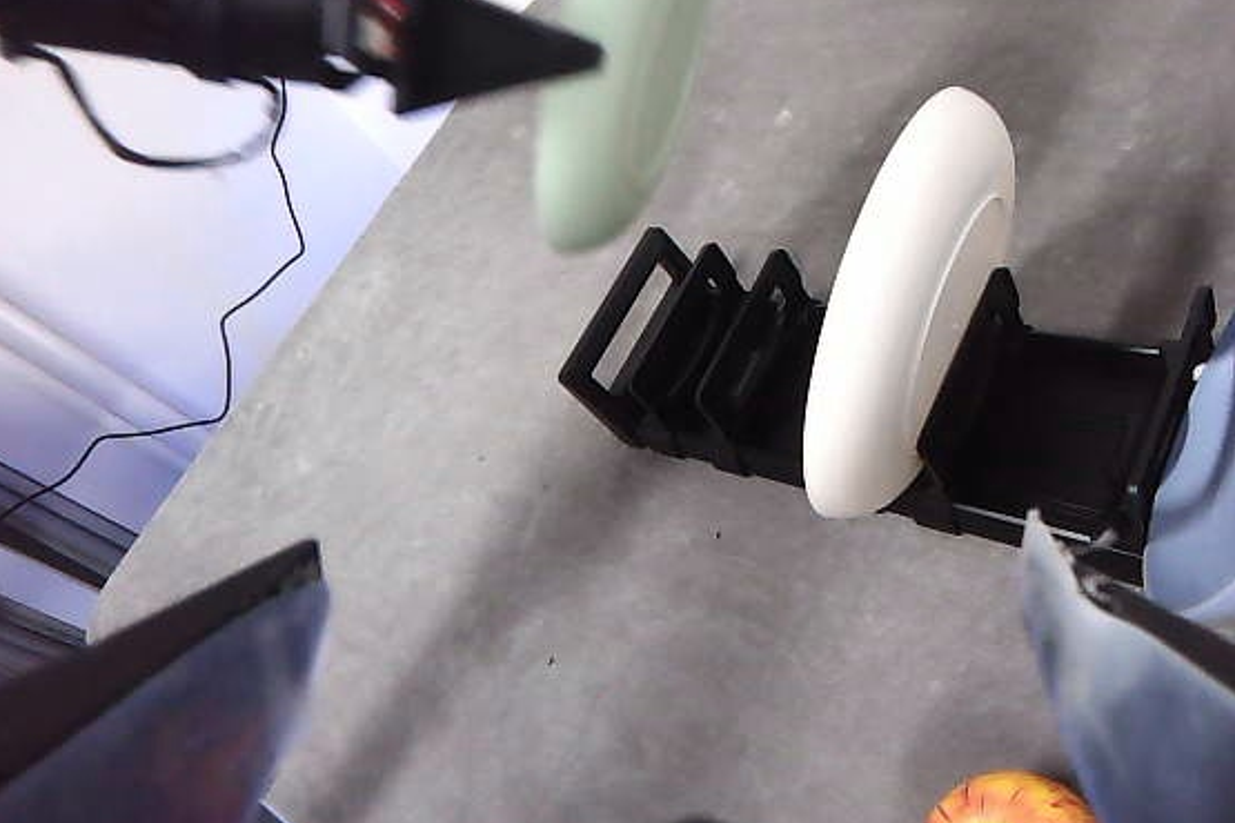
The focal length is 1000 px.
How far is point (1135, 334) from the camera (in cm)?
51.5
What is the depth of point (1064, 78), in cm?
63.6
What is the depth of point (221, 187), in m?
1.28
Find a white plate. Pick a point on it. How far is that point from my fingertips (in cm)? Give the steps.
Where the fingertips would meet: at (684, 568), depth ≈ 13.4 cm
White plate: at (926, 245), depth ≈ 37.6 cm
Forward = object depth - fingertip depth = 37.6 - 13.4 = 24.2 cm
Right of the fingertips ≈ 9.0 cm
Down from the fingertips ≈ -7.4 cm
Straight-line distance = √(forward² + right² + down²) = √(24.2² + 9.0² + (-7.4)²) = 26.9 cm
